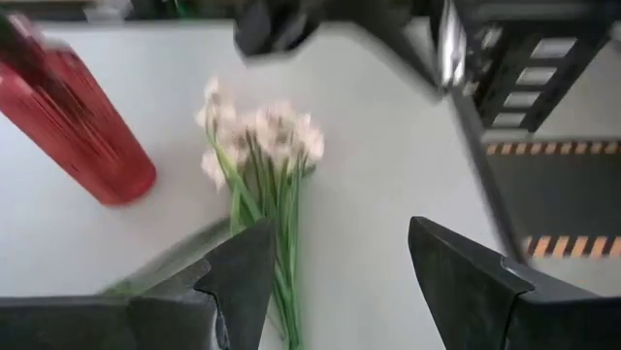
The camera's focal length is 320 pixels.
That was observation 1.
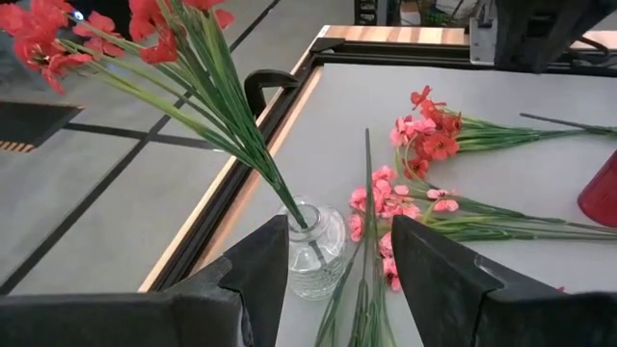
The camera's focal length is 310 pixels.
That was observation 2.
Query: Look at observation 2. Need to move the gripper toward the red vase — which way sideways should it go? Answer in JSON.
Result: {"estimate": "right"}
